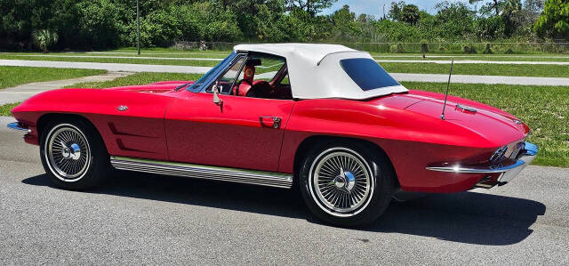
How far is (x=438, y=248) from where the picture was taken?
4691 mm

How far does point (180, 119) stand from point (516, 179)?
3732 millimetres

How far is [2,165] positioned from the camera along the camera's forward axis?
756cm

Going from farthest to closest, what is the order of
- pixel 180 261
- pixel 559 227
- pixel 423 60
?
pixel 423 60, pixel 559 227, pixel 180 261

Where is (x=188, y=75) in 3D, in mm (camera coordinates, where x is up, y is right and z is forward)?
(1969, -3287, 22250)

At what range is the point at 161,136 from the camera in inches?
225

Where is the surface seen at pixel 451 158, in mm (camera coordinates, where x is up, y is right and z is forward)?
(-186, 1202, 4707)

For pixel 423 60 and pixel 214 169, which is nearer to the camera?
pixel 214 169

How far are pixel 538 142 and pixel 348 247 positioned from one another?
5.81 meters

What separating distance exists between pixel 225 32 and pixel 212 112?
68.4 metres

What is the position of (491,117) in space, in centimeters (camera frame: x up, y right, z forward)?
(12, 169, 532)

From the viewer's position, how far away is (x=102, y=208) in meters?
5.67

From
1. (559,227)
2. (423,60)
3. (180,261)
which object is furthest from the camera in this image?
(423,60)

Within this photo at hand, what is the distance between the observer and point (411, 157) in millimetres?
4840

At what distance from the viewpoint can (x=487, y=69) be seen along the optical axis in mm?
25484

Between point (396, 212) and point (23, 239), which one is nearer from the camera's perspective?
point (23, 239)

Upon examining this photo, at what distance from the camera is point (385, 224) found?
530 centimetres

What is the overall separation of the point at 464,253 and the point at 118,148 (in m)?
3.17

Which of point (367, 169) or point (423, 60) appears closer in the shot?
point (367, 169)

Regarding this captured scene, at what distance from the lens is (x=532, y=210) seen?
18.9ft

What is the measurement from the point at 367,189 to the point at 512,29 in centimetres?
7380

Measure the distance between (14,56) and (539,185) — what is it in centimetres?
3739

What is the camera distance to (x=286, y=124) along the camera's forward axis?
522cm
